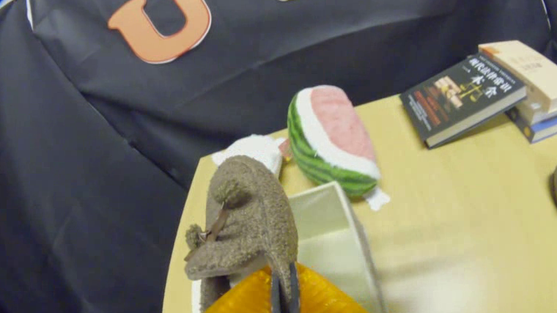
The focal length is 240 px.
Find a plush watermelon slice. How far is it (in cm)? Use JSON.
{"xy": [332, 144], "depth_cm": 37.3}
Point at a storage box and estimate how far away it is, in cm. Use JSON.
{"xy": [335, 256], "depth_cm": 33.9}
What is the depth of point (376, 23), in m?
0.529
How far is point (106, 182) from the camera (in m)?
0.660
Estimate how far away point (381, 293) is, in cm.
28.1
